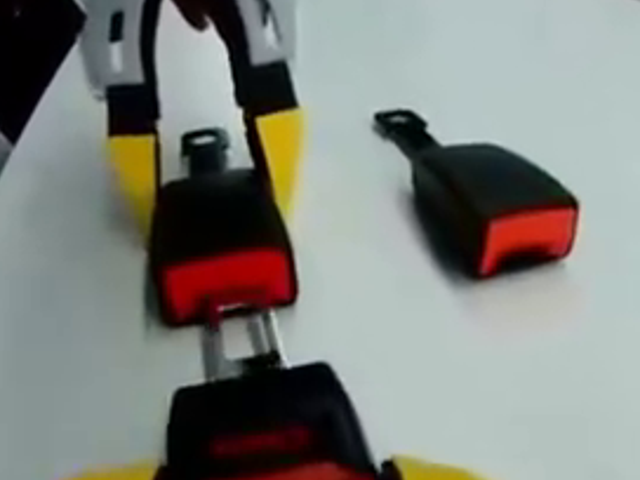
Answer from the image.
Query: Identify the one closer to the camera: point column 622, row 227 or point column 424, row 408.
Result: point column 424, row 408
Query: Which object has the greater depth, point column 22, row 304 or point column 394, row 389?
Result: point column 22, row 304
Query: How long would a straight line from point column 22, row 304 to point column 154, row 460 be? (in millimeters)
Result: 101
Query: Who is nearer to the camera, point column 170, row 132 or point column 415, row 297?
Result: point column 415, row 297
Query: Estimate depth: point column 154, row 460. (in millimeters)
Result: 128
